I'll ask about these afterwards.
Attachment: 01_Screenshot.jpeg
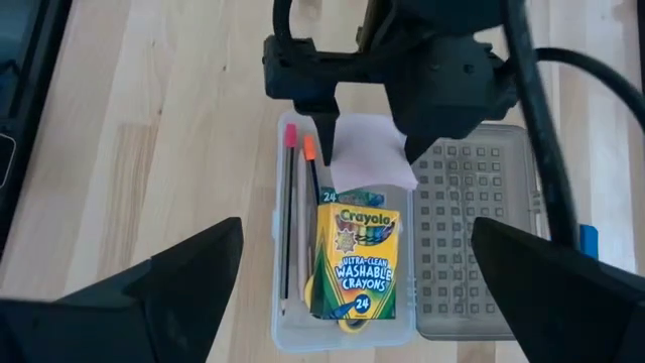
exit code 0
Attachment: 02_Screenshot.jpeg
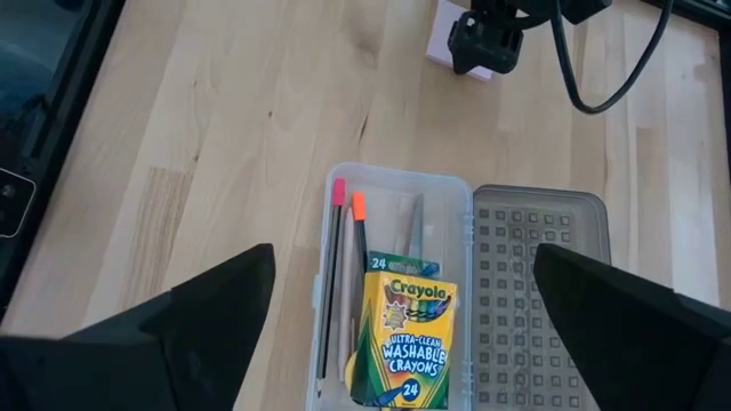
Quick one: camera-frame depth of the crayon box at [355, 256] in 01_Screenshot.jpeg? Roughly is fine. 11 inches.
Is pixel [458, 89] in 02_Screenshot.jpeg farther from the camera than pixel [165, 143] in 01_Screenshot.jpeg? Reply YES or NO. YES.
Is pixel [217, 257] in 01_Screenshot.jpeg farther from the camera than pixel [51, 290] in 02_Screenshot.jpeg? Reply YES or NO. NO.
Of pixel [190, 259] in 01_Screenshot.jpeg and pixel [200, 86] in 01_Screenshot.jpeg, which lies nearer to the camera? Pixel [190, 259] in 01_Screenshot.jpeg.
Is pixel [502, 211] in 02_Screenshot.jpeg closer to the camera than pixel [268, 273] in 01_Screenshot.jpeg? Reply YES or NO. NO.
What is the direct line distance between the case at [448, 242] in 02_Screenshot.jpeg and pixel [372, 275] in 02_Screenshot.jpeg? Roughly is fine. 4 inches.
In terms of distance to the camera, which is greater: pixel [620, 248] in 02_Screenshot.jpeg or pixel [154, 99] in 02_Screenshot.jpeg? Pixel [620, 248] in 02_Screenshot.jpeg.
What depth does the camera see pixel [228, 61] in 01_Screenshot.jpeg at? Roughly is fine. 13 inches.
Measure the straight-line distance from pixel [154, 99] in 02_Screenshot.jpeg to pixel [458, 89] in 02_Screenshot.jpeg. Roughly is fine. 12 inches.
